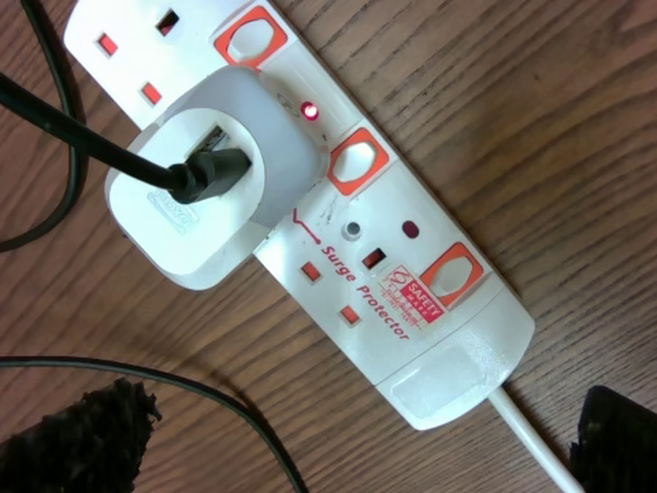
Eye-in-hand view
> sideways and vertical correction to aim the gripper at the small red light at [308, 108]?
[A] 2.1 cm left / 5.0 cm down
[B] 2.1 cm right / 5.0 cm up
[C] 2.1 cm right / 5.0 cm down
[D] 2.1 cm left / 5.0 cm up
D
> Compute the distance along the gripper's forward axis from the finger tips to the small red light at [308, 108].
[A] 8.7 cm
[B] 1.5 cm
[C] 2.8 cm
[D] 4.9 cm
A
